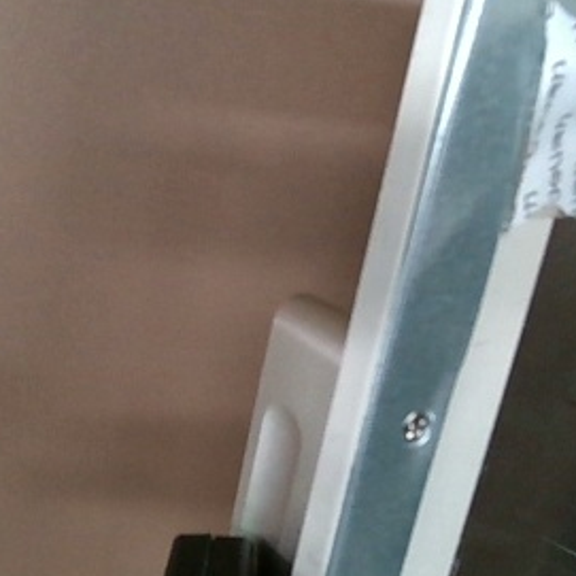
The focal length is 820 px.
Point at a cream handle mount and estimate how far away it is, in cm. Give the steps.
Location: (294, 413)
Edges: (262, 536), (315, 302)
Span in the image = sqrt((315 - 262)^2 + (536 - 302)^2) = 240 px
Physical span ≈ 4.8 cm
Depth = focal length * physical span / span in the image = 820 * 4.8 / 240 = 16.4 cm
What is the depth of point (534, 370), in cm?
20.7
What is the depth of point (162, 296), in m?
0.24
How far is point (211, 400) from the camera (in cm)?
25.1
